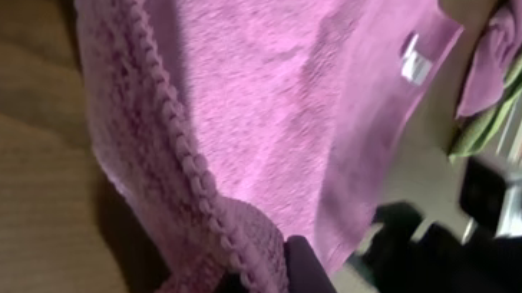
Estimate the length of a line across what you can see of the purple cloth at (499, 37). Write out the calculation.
Physical size ≈ 4.5 cm
Edge pixels: (485, 31), (521, 47)
Apparent size = sqrt((521 - 485)^2 + (47 - 31)^2) = 39 px
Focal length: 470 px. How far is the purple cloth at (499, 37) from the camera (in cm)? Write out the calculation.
Depth = focal length * physical size / apparent size = 470 * 4.5 / 39 = 54.2 cm
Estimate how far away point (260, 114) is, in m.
0.209
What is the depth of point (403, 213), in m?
0.328
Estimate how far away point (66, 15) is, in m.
0.129
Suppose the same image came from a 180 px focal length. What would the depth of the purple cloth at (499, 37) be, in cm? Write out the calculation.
Depth = focal length * physical size / apparent size = 180 * 4.5 / 39 = 20.8 cm
